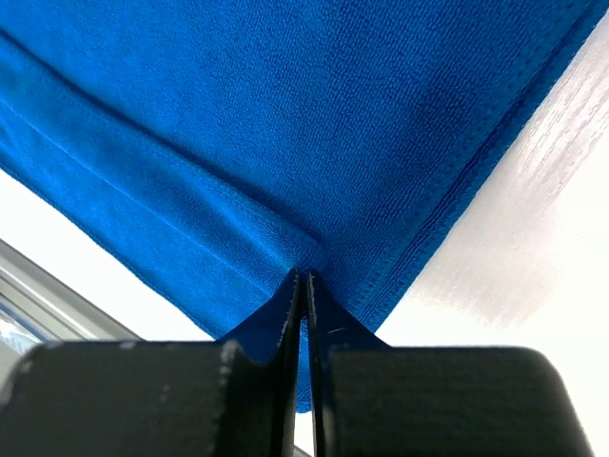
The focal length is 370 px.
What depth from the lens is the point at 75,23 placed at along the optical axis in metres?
0.169

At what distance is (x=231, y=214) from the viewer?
0.169m

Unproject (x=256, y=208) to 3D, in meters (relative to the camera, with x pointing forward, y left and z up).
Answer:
(0.161, 0.022, 0.008)

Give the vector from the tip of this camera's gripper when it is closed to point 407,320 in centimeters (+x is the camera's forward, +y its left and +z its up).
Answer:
(0.9, -4.3, -2.2)

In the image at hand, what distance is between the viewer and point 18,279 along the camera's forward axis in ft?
1.146

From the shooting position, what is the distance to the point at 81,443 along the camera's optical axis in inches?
1.21

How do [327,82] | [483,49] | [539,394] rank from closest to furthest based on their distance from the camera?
[539,394], [483,49], [327,82]

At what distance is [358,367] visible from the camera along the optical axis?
3.5 centimetres

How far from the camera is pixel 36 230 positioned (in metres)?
0.293

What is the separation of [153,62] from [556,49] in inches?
5.69

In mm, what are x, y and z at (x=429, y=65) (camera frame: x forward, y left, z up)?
(111, -36, 48)

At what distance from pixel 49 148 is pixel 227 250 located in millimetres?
140

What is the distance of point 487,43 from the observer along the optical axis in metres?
0.102

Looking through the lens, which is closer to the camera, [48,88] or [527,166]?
[527,166]

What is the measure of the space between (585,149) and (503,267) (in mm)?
45

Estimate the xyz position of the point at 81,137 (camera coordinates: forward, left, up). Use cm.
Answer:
(19.9, 12.0, 4.8)

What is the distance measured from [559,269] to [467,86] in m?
0.067

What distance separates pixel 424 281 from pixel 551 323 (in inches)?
1.77

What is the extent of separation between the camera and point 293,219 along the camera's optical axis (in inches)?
6.15

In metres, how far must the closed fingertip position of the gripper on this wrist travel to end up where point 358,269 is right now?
0.021

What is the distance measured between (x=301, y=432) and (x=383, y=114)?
0.628ft

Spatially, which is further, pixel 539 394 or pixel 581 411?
pixel 581 411

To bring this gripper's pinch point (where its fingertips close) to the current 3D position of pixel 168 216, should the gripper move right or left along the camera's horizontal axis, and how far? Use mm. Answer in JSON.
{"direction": "left", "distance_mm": 68}

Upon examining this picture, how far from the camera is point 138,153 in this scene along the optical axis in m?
0.184

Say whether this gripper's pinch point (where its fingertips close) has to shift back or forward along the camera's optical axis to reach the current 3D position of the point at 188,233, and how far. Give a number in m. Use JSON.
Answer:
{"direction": "forward", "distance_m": 0.038}

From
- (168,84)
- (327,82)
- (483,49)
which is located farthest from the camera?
(168,84)
